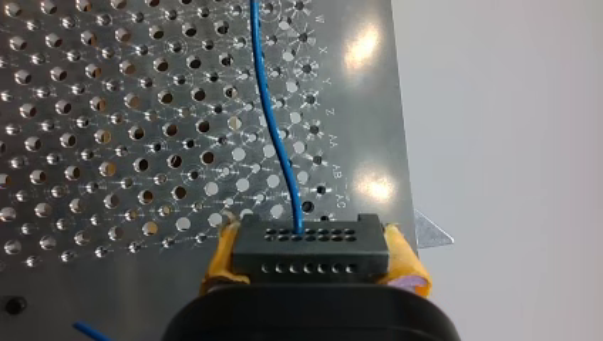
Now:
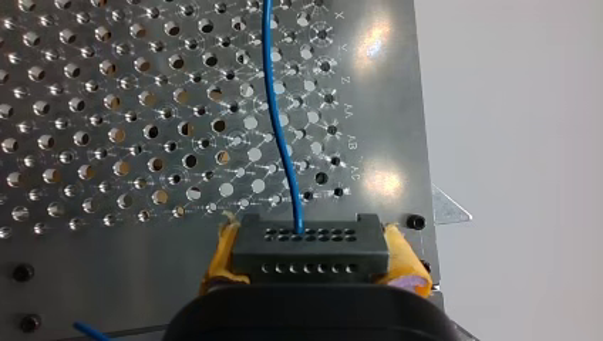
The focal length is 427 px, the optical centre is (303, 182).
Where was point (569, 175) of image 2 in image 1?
[546, 198]
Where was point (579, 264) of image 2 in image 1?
[558, 284]
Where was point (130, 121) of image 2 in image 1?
[120, 155]
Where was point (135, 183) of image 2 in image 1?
[126, 216]
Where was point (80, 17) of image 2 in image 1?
[71, 55]
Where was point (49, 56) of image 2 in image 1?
[40, 93]
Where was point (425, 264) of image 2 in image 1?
hidden
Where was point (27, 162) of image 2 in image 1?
[20, 197]
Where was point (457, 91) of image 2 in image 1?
[437, 120]
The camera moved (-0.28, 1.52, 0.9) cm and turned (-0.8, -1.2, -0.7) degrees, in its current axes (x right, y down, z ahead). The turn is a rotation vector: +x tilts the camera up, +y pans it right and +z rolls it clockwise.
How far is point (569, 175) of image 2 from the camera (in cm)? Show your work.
Same point in image 1: (546, 198)
Lens distortion: small
Corrected for the turn = (546, 198) rotated by (0.8, 1.2, 0.7) degrees = (558, 195)
Shift in y = 195 - 175 = 20 px
Pixels from centre = 195 - 182 = 13 px
Depth = (focal length * move down - pixels from centre * move ahead) / shift = (427 * 1.52 - 13 * 0.9) / 20 = (649.04 - 11.7) / 20 = 637.34 / 20 = 31.9 cm
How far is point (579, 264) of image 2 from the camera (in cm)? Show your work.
Same point in image 1: (558, 284)
Lens distortion: small
Corrected for the turn = (558, 284) rotated by (0.8, 1.2, 0.7) degrees = (568, 282)
Shift in y = 282 - 264 = 18 px
Pixels from centre = 282 - 182 = 100 px
Depth = (focal length * move down - pixels from centre * move ahead) / shift = (427 * 1.52 - 100 * 0.9) / 18 = (649.04 - 90) / 18 = 559.04 / 18 = 31.1 cm
